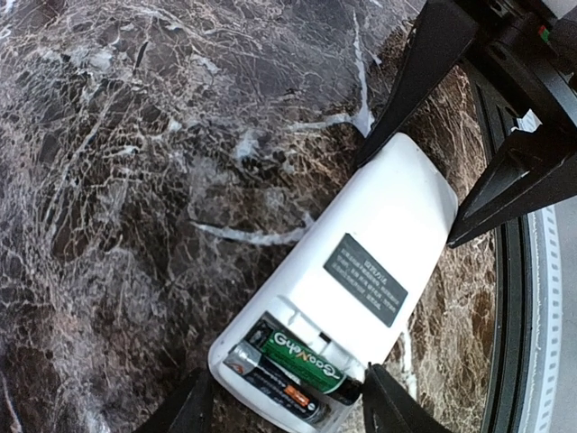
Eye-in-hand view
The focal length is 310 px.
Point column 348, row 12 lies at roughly 18.0 centimeters from the camera.
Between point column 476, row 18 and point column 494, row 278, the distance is 15.2 centimeters.
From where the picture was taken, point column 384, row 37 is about 18.5 centimeters away.
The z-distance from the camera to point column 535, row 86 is 8.1 centimeters.
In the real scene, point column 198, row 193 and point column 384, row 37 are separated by 17.3 centimeters, point to point.
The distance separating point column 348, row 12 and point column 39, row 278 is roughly 23.1 centimeters.
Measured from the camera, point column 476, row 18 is 8.2 centimeters away.
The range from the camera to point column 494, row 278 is 16.2 centimeters.
